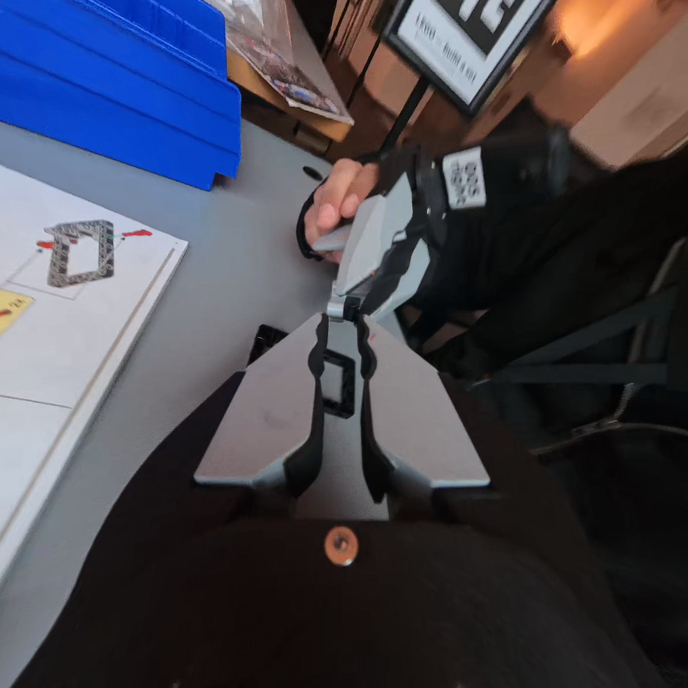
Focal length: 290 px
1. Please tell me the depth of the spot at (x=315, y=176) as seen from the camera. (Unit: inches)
The depth is 18.1 in.
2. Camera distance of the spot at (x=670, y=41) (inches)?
Around 79.9 in.
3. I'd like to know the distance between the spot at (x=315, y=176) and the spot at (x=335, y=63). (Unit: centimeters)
I get 471.6 cm.
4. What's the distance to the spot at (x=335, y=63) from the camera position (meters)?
Somewhere near 3.752 m.
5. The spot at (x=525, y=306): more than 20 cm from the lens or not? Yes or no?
Yes.
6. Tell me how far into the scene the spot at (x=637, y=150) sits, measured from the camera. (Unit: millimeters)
Close to 2183 mm.
